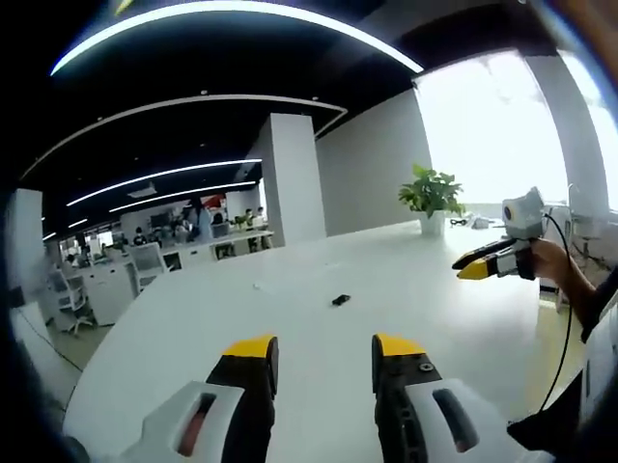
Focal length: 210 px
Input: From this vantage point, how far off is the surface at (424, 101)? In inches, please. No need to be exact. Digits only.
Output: 76
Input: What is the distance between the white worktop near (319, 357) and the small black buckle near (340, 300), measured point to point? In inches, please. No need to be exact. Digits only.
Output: 6
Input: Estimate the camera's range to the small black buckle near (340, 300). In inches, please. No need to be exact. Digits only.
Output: 15
